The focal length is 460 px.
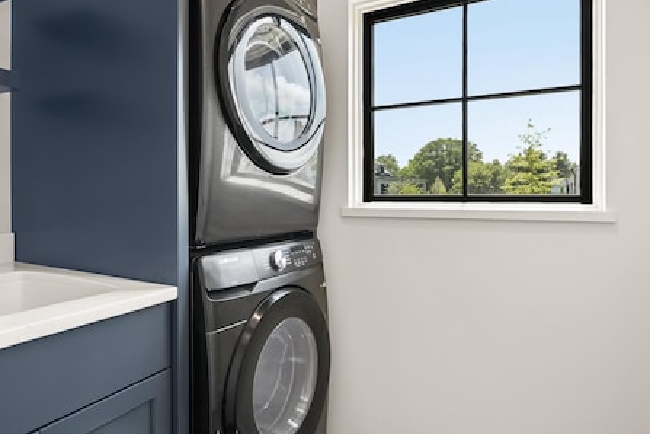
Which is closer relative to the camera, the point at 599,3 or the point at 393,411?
the point at 599,3

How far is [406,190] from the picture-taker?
1.93 metres

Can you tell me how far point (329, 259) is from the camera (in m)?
1.94

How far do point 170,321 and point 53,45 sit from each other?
3.04 feet

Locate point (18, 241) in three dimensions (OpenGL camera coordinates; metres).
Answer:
(-1.03, -0.08, -1.49)

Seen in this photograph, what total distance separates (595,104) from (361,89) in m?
0.84

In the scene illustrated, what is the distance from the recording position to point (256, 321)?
134cm

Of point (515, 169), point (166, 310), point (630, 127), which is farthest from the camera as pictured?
point (515, 169)

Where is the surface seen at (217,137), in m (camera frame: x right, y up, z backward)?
(-0.29, 0.22, -1.23)

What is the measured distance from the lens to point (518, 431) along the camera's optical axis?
1.65 metres

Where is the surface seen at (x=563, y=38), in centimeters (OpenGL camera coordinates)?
(83, 62, -164)

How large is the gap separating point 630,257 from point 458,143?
2.23 ft

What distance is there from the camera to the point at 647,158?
1.43 m

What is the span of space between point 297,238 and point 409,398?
751 millimetres

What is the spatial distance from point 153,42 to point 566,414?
1705 millimetres

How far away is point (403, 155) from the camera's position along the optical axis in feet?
6.32

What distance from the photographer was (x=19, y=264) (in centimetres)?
147

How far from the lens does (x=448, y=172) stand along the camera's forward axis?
72.9 inches

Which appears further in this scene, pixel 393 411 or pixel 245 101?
pixel 393 411

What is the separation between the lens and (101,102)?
50.0 inches

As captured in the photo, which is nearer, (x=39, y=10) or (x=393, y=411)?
(x=39, y=10)

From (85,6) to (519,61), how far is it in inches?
58.1

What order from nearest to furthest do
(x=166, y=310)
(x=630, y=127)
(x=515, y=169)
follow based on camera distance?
(x=166, y=310) < (x=630, y=127) < (x=515, y=169)
